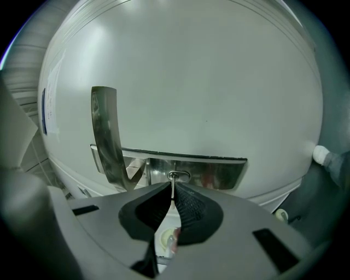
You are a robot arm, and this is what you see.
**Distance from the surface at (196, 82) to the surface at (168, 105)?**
4.9 centimetres

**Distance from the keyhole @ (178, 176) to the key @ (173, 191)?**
3.4 centimetres

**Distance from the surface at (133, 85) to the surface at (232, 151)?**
18.9 centimetres

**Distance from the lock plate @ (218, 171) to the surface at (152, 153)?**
11.7 centimetres

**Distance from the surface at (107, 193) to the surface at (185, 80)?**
37.4 centimetres

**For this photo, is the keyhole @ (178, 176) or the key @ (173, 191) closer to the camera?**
the key

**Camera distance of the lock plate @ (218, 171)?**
12.8 centimetres

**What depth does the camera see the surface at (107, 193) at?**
20.8 centimetres

